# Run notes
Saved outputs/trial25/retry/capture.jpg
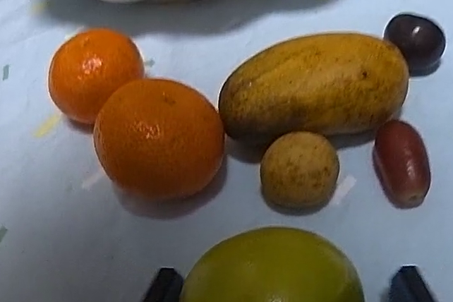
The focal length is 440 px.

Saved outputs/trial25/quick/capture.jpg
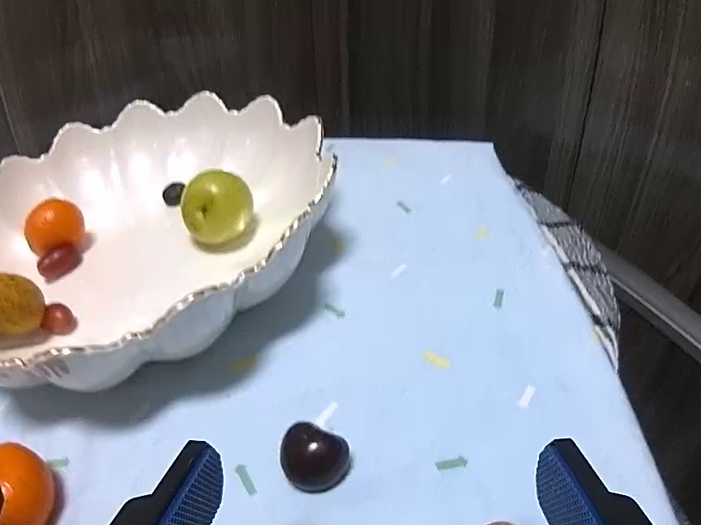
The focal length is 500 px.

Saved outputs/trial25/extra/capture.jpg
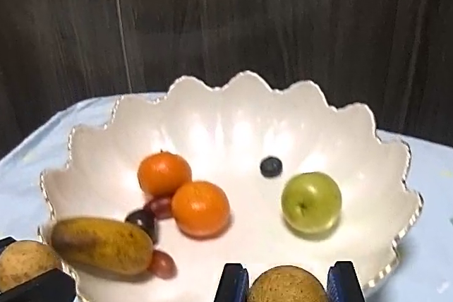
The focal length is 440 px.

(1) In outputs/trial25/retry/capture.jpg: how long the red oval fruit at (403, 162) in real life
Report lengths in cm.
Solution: Looks like 3.3 centimeters.
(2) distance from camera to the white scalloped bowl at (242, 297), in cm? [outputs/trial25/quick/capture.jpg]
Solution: 23.1 centimeters.
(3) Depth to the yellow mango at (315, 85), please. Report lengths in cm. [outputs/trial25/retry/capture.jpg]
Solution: Its depth is about 14.9 centimeters.
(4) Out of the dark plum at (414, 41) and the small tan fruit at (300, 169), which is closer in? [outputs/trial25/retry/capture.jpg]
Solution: The small tan fruit is nearer the lens.
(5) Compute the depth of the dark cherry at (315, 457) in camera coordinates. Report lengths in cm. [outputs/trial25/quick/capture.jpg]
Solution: I'd say 19.2 centimeters.
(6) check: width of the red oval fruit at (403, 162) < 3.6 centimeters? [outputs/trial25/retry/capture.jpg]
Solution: Yes.
